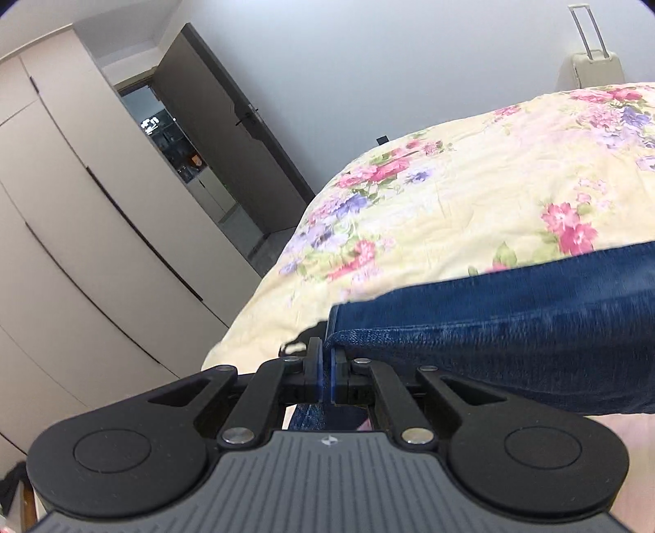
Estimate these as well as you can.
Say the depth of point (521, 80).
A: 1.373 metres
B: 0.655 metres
A
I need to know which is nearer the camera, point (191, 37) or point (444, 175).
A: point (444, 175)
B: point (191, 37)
A
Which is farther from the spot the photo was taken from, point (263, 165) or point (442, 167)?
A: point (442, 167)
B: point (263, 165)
B
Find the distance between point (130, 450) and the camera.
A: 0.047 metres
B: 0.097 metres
A
